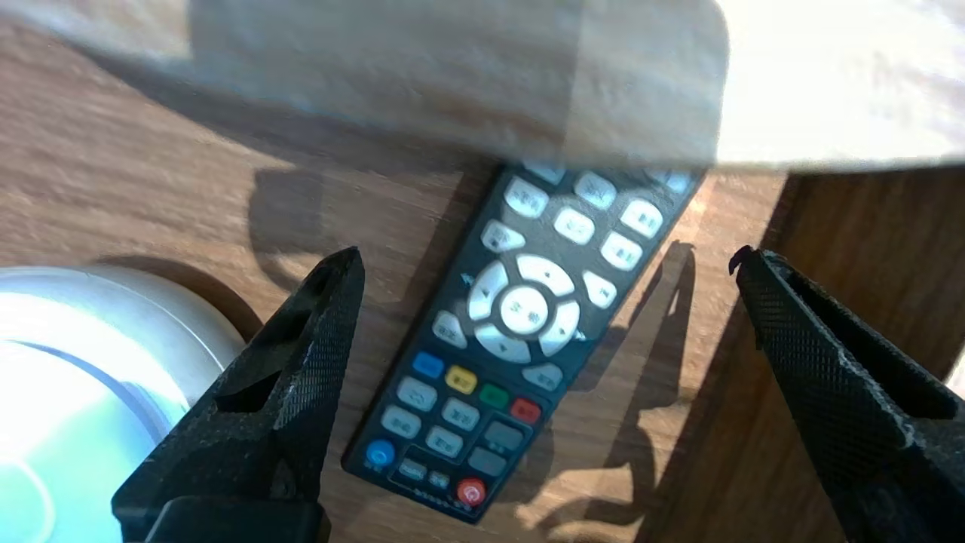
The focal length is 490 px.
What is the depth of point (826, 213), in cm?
13.3
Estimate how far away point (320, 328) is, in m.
0.09
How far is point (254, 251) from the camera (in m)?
0.14
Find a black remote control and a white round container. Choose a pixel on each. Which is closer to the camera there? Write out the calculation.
Black remote control: at (519, 316), depth ≈ 13.1 cm
White round container: at (75, 377), depth ≈ 10.1 cm
Depths: 10.1 < 13.1
Closer to the camera: white round container
